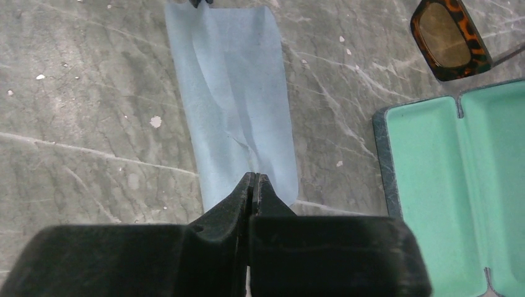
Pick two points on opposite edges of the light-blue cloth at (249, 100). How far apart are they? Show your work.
Actual size ≈ 7.0 cm
Endpoints: (184, 109), (286, 96)
Size in the image = √((286 - 184)² + (109 - 96)²) = 103 px
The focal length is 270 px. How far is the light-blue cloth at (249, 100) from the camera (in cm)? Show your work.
Distance from the camera = focal length · actual size / size in the image = 270 · 7.0 / 103 = 18.3 cm
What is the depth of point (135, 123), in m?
0.168
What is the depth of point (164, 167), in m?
0.172
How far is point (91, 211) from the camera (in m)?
0.162
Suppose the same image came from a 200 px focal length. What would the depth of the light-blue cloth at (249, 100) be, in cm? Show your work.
Distance from the camera = focal length · actual size / size in the image = 200 · 7.0 / 103 = 13.6 cm
